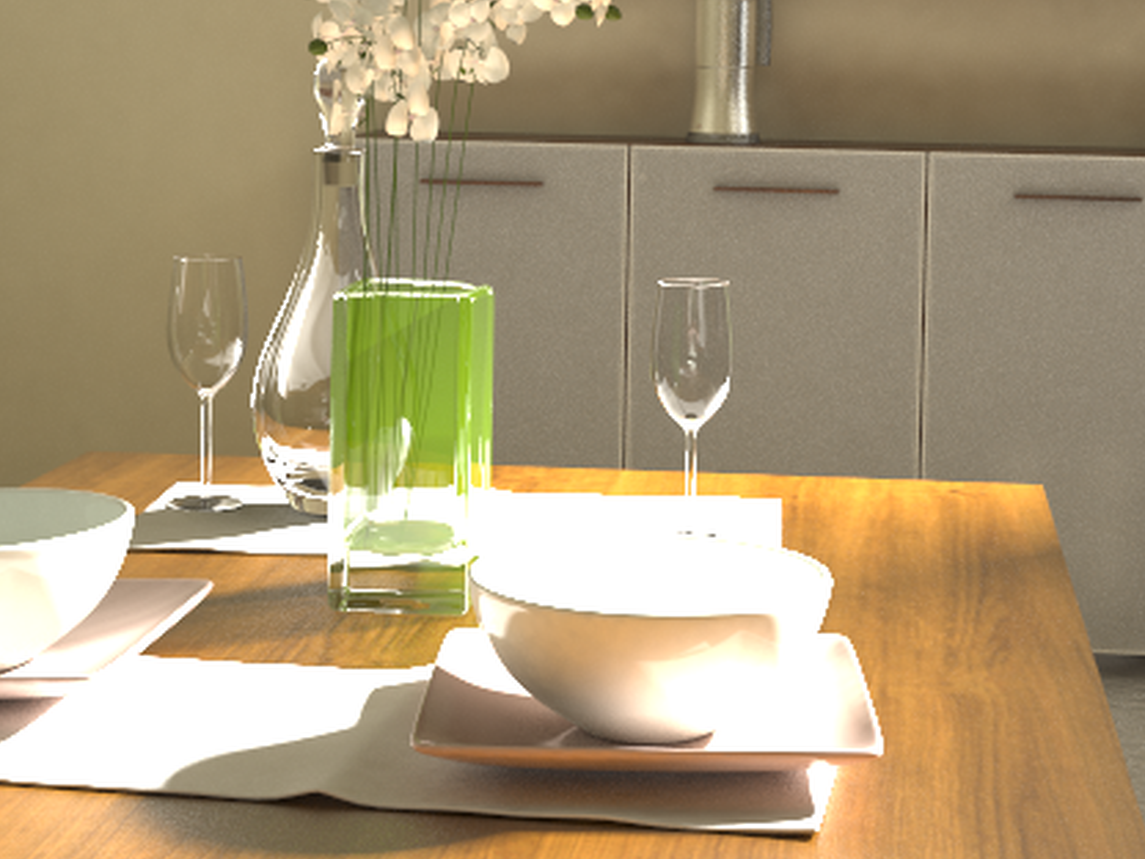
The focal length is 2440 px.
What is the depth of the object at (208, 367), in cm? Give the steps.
Edge pixels: (207, 256), (205, 512)
Physical span ≈ 23.9 cm
Span in the image = sqrt((207 - 205)^2 + (512 - 256)^2) = 256 px
Depth = focal length * physical span / span in the image = 2440 * 23.9 / 256 = 227.8 cm
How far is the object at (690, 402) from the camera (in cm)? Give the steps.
Edge pixels: (692, 277), (690, 499)
Physical span ≈ 19.7 cm
Span in the image = sqrt((692 - 690)^2 + (499 - 277)^2) = 222 px
Depth = focal length * physical span / span in the image = 2440 * 19.7 / 222 = 216.5 cm
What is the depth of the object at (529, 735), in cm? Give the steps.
Edge pixels: (421, 699), (874, 708)
Physical span ≈ 29.1 cm
Span in the image = sqrt((874 - 421)^2 + (708 - 699)^2) = 453 px
Depth = focal length * physical span / span in the image = 2440 * 29.1 / 453 = 156.7 cm
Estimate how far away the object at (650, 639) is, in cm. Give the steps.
Edge pixels: (476, 612), (826, 612)
Physical span ≈ 22.5 cm
Span in the image = 826 - 476 = 350 px
Depth = focal length * physical span / span in the image = 2440 * 22.5 / 350 = 156.9 cm
